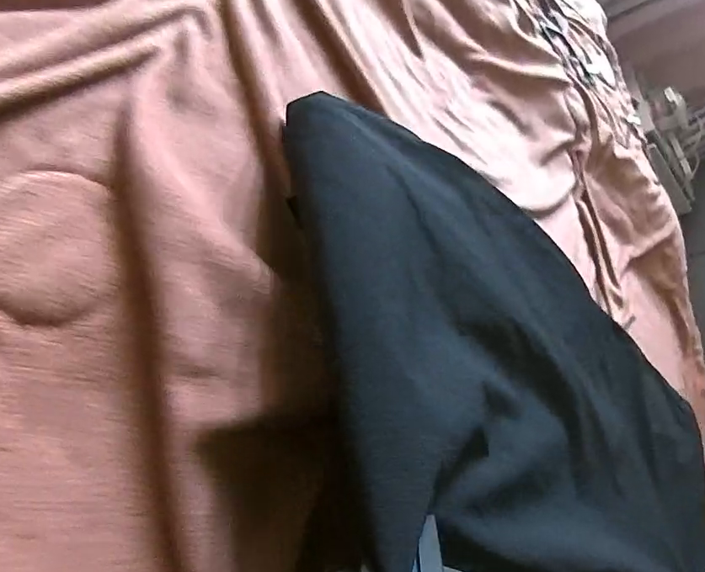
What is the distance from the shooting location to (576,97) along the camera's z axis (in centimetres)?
52.3

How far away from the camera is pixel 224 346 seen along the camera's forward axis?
0.547 ft

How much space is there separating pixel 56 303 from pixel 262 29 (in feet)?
0.61

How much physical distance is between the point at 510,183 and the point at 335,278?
279mm

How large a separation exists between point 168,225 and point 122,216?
1.7 centimetres

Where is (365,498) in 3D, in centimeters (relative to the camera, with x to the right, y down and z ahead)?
(0.3, 4.5, 10.5)

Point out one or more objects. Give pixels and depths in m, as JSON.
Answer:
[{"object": "brown blanket", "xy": [13, 230], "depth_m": 0.134}, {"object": "black pants", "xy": [474, 331], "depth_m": 0.193}]

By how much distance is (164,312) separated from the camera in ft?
0.51

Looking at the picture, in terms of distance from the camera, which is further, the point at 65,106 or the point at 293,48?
the point at 293,48

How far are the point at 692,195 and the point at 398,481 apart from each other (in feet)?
6.02

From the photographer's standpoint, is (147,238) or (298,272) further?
(298,272)

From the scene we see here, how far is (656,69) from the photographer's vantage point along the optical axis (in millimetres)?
1402

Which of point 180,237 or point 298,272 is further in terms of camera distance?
point 298,272

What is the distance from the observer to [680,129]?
1378 millimetres

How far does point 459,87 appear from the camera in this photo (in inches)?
15.37

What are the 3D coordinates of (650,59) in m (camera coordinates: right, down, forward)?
(0.925, -0.794, 1.382)

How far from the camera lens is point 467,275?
0.20 meters

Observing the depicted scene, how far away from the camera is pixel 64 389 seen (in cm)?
13.2
